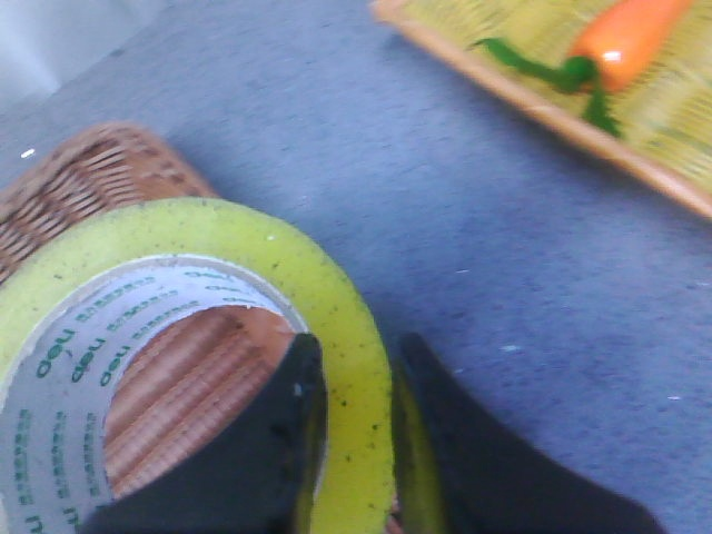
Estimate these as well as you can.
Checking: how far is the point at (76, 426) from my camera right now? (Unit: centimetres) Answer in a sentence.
The point at (76, 426) lies at roughly 14.4 cm from the camera.

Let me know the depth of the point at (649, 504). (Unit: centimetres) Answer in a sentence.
The point at (649, 504) is at a depth of 25.2 cm.

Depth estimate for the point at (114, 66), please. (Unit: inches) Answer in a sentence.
The distance between the lens and the point at (114, 66) is 16.4 in.

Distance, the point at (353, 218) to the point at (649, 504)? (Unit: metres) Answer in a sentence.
The point at (353, 218) and the point at (649, 504) are 0.208 m apart.

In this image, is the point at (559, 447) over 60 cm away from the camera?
no

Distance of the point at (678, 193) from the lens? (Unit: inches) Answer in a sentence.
From where the picture was taken, the point at (678, 193) is about 9.4 in away.

